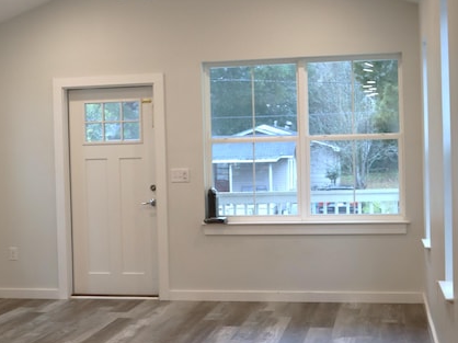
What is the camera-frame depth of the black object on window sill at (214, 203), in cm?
750.4
